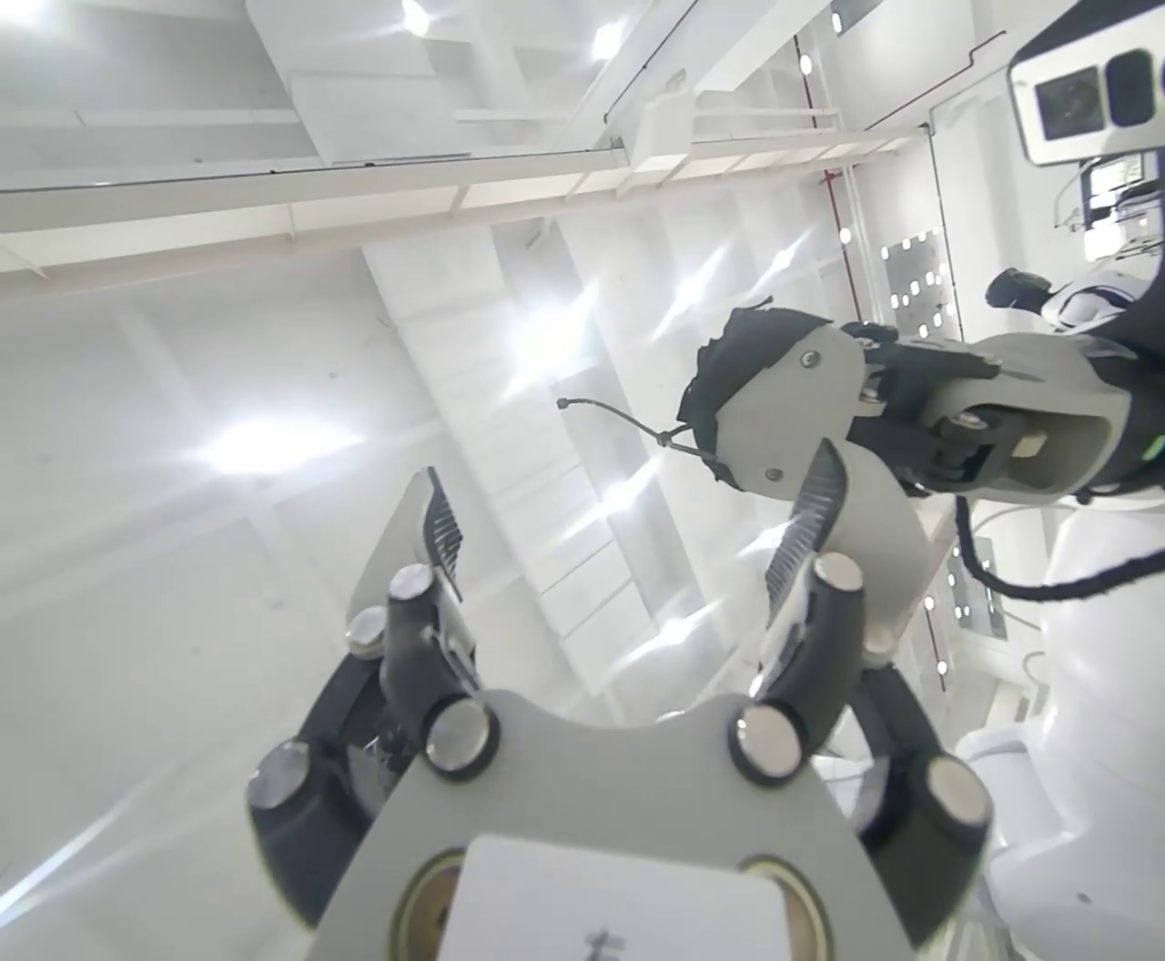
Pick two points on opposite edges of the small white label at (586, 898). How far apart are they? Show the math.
True size ≈ 3.7 cm
Opposite edges: (455, 898), (783, 898)
Size in the image = 783 − 455 = 328 px
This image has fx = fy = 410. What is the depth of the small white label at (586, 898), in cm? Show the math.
Distance = focal length × true size ÷ size in the image = 410 × 3.7 ÷ 328 = 4.6 cm
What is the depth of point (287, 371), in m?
4.01
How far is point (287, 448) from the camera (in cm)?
398.9
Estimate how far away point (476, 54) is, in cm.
406.6
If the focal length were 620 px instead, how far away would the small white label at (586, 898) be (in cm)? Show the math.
Distance = focal length × true size ÷ size in the image = 620 × 3.7 ÷ 328 = 7.0 cm
